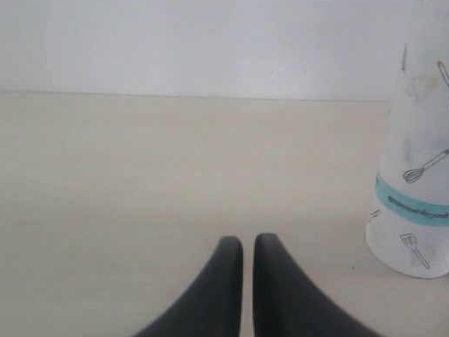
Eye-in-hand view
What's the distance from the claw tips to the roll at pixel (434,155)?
Approximately 0.24 meters
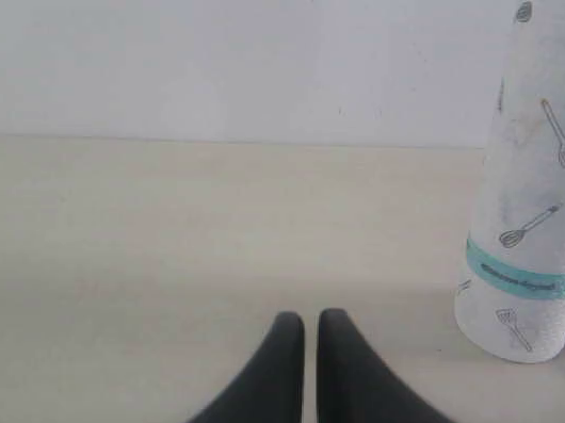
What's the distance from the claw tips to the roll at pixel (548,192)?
Approximately 0.23 meters
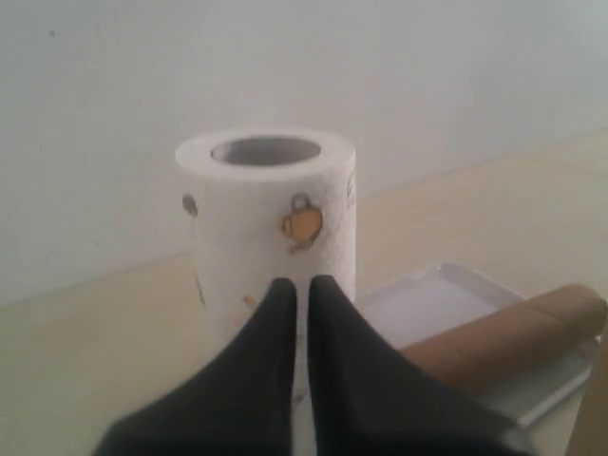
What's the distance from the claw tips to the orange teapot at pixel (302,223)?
Approximately 0.07 meters
